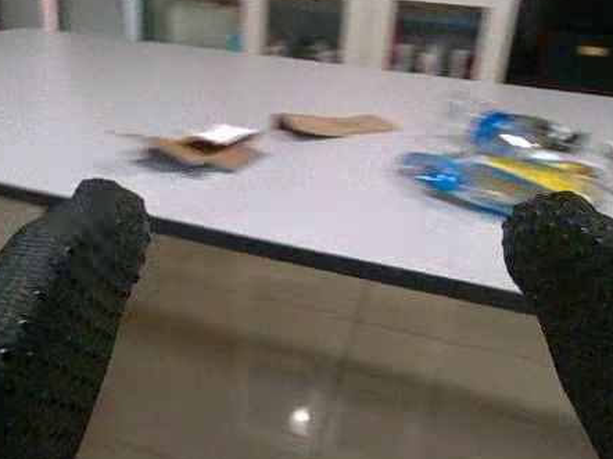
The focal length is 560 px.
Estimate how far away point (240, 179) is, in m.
0.473
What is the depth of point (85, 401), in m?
0.075
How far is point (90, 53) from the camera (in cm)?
95.6
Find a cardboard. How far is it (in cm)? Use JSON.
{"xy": [307, 125], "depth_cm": 60.3}
